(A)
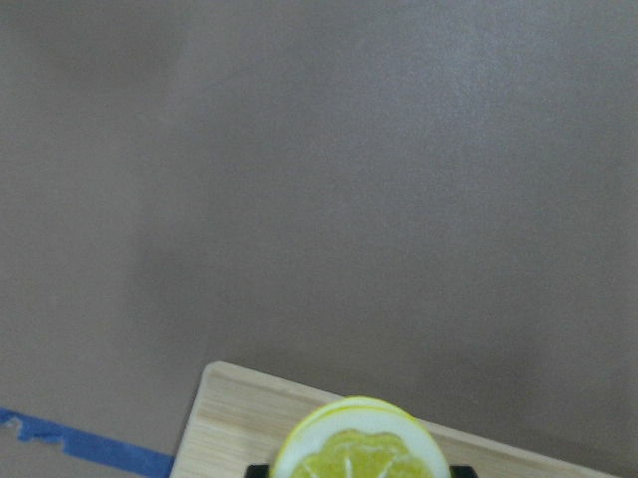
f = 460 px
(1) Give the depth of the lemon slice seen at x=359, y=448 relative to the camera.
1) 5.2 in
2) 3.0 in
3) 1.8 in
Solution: 1
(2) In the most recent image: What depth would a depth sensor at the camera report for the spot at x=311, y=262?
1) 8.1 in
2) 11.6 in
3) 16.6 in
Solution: 1
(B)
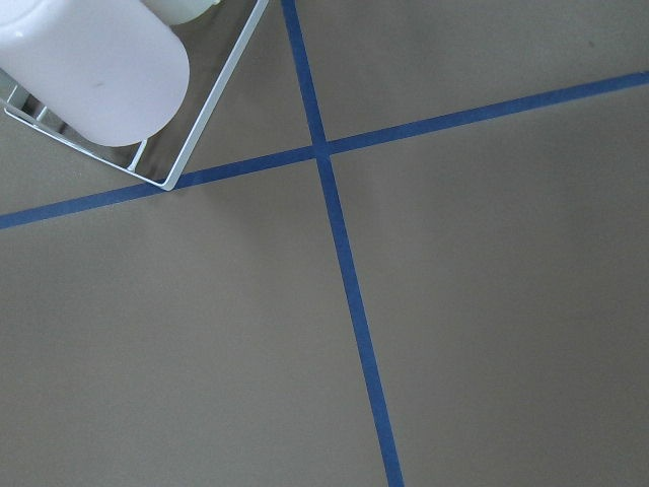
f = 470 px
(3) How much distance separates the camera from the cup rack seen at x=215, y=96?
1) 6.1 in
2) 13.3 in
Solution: 2
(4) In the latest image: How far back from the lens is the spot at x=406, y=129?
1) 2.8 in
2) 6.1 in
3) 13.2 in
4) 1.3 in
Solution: 3
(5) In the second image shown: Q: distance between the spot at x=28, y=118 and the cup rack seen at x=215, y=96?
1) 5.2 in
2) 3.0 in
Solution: 1
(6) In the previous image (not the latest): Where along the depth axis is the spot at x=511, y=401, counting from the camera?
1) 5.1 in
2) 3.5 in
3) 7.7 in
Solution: 3
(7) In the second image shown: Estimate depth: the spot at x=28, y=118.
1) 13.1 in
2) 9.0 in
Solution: 1
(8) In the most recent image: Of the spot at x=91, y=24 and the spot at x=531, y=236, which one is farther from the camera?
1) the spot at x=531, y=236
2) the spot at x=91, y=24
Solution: 1
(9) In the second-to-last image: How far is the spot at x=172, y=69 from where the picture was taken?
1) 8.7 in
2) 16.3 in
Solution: 1
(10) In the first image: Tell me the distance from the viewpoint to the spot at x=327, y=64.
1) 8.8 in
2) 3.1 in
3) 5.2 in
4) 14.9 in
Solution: 1
